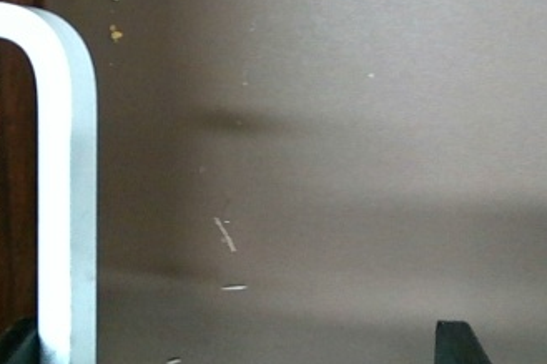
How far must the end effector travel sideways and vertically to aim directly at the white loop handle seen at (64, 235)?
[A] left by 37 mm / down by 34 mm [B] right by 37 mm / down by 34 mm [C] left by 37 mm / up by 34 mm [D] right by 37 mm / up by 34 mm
C
